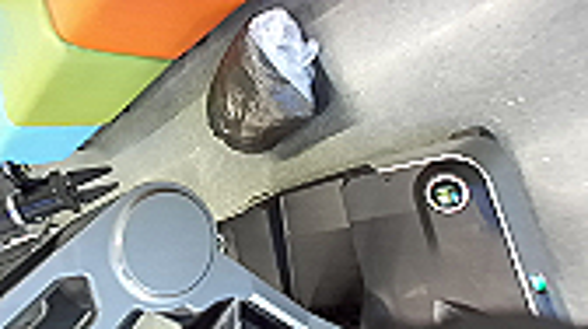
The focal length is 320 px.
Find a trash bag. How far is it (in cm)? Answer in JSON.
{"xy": [260, 106], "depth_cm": 76.0}
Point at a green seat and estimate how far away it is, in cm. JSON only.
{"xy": [71, 85], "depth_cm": 100.2}
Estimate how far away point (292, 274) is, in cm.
67.9
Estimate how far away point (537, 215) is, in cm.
61.5
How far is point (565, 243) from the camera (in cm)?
59.5
